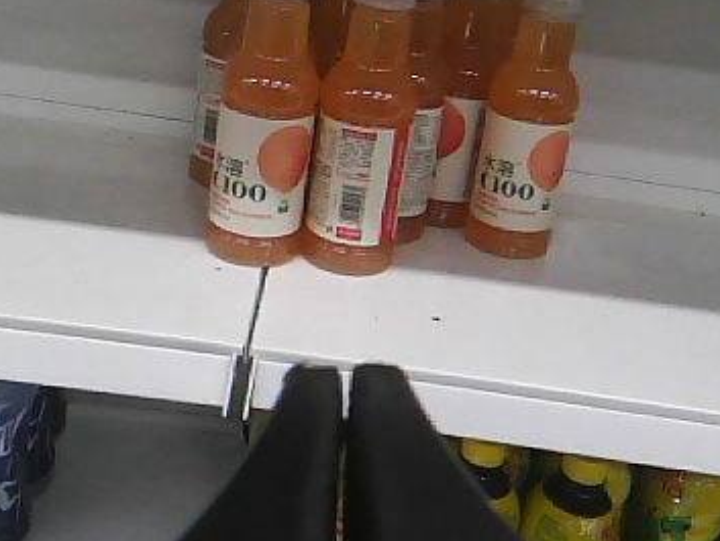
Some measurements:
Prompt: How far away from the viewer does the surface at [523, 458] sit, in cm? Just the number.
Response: 71.8

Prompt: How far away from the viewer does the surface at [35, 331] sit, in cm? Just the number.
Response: 56.5

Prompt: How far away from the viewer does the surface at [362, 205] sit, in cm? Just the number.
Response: 65.4

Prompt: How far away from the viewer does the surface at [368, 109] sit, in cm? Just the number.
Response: 63.0

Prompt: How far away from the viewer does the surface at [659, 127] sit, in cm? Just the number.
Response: 86.6

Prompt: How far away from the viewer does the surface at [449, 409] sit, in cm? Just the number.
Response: 58.0

